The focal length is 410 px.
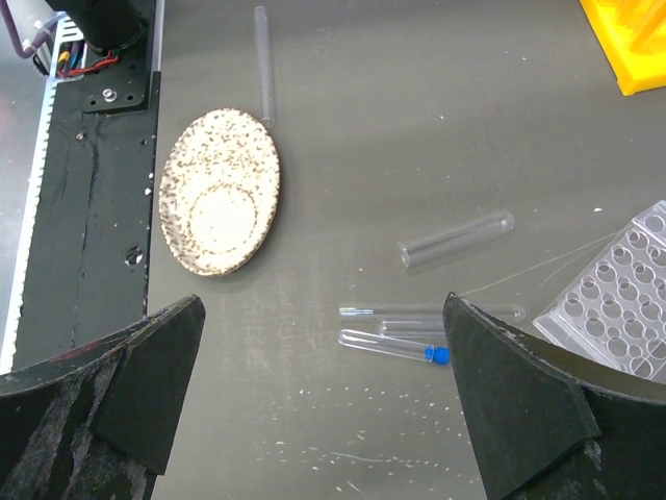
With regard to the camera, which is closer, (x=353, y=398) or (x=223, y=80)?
(x=353, y=398)

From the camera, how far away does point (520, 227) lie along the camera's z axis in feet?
1.15

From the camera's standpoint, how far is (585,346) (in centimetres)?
28.7

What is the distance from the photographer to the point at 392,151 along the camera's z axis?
1.258 feet

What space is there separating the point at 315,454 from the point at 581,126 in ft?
1.21

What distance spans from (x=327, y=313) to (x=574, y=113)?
29.6 centimetres

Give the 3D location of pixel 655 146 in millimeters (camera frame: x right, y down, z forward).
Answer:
(289, -96, 362)

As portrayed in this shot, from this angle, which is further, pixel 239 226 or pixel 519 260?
pixel 239 226

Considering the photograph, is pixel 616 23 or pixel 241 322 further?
pixel 616 23

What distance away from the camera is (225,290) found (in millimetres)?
357

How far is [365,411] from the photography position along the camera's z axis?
0.32 meters

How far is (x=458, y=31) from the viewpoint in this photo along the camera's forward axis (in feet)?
1.37

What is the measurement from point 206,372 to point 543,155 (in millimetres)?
352

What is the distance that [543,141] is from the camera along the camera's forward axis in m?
0.37

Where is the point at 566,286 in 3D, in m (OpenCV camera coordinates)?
(0.192, 0.027, 0.332)

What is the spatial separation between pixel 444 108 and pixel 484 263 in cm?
15.7

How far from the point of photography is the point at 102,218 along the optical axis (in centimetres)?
38.6

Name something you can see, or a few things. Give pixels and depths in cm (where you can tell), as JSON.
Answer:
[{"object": "blue-capped vial", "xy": [393, 346], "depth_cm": 33.0}, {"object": "wider test tube", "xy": [456, 239], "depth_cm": 35.2}, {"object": "clear grid rack", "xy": [614, 302]}]
